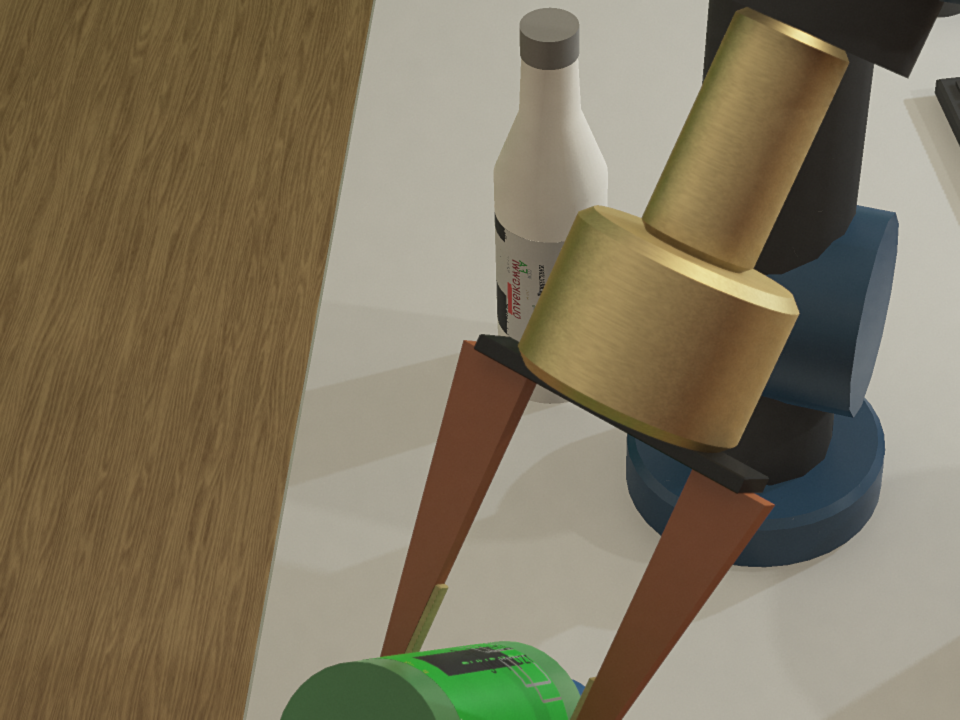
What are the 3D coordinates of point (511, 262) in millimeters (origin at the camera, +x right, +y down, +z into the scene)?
(17, -52, 1358)

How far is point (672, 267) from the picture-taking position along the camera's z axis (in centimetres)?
81.1

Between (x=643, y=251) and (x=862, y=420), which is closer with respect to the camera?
(x=643, y=251)

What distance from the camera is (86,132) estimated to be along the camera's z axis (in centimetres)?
318.1

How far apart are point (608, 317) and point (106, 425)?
79.55 inches

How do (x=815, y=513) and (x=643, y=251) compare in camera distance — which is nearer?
(x=643, y=251)

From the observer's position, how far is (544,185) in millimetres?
1318

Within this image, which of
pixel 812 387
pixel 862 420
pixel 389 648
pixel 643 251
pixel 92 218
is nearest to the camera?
pixel 643 251

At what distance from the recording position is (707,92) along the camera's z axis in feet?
2.727

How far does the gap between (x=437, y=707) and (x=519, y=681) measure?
2.49 inches

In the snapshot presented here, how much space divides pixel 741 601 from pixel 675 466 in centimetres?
7.8

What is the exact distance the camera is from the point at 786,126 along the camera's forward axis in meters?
0.823

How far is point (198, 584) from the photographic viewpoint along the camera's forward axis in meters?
2.609

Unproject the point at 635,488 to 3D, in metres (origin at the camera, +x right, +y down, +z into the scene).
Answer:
(0.081, 0.067, 1.340)

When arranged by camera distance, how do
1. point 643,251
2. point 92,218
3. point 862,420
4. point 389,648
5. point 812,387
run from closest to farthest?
point 643,251 < point 389,648 < point 812,387 < point 862,420 < point 92,218

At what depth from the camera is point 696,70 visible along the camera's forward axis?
1.643 meters

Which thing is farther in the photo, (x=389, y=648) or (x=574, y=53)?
(x=574, y=53)

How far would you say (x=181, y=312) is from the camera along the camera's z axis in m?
2.923

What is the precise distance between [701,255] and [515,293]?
0.543m

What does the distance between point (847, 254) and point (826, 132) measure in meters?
0.068

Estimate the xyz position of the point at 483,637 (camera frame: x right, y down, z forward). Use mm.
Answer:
(2, 139, 1289)

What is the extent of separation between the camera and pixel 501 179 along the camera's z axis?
1.333 m

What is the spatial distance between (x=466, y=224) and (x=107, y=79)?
1.813 metres
